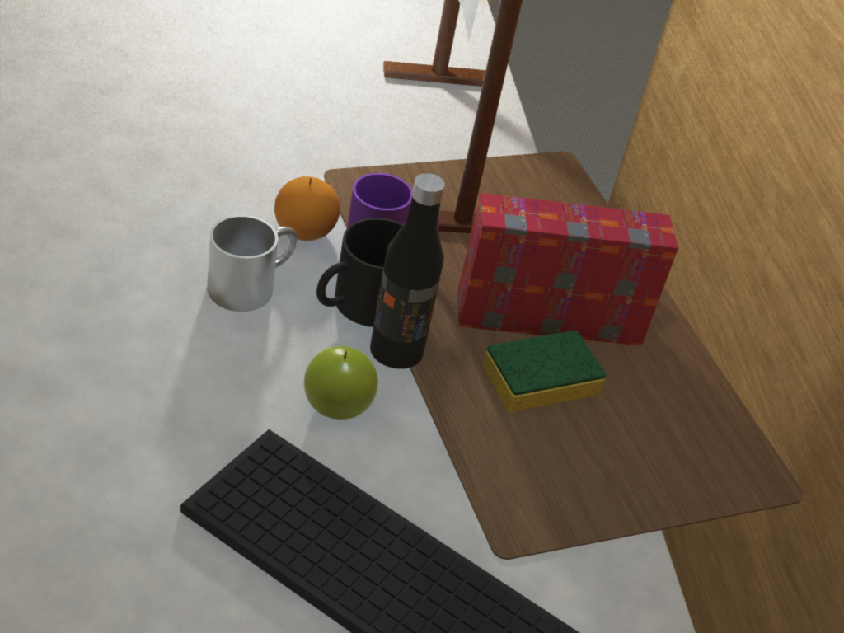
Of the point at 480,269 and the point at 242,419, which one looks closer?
the point at 242,419

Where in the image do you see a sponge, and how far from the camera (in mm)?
(543,370), 1368 mm

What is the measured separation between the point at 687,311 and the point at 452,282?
2.146ft

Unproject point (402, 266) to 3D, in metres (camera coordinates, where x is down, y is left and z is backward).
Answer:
(-0.051, 0.020, -1.291)

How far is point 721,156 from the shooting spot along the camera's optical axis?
191.9 centimetres

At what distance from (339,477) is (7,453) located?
0.32 m

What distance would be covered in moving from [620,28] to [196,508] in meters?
2.60

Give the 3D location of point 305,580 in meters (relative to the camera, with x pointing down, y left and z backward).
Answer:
(0.239, 0.105, -1.149)

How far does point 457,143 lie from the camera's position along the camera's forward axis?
5.656 feet

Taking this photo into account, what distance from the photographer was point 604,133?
3.08 metres

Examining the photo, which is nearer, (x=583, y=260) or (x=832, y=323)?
(x=583, y=260)

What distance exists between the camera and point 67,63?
1.72 m

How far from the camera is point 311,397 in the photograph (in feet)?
4.23

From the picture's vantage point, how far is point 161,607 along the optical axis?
44.15 inches

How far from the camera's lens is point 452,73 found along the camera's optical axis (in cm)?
182.5

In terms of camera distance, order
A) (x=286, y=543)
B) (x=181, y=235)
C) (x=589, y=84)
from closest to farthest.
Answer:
(x=286, y=543), (x=181, y=235), (x=589, y=84)

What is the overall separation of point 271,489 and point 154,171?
0.53 m

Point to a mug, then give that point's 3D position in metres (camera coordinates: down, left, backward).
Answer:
[245, 274], at (-0.046, 0.192, -1.378)

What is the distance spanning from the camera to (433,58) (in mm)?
1810
